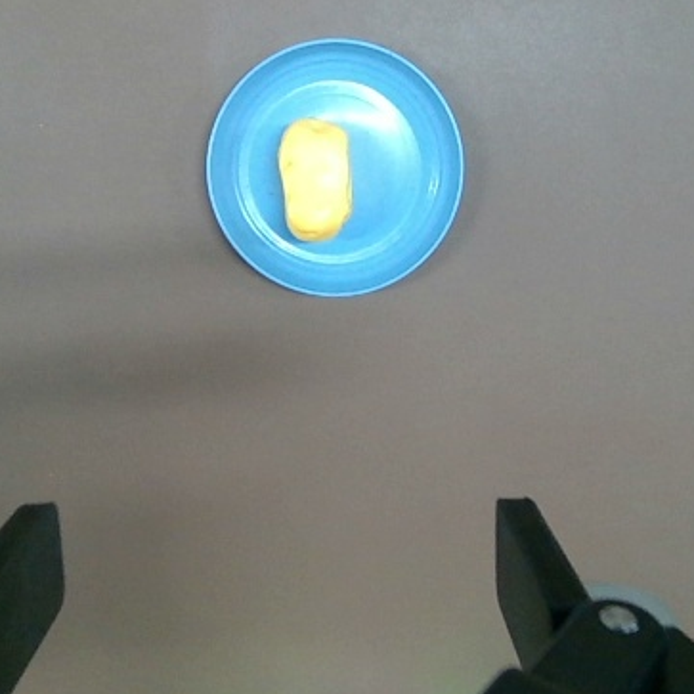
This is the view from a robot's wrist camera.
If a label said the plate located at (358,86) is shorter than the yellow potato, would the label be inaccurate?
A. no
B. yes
B.
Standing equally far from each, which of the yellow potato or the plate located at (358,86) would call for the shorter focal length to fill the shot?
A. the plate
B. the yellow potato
A.
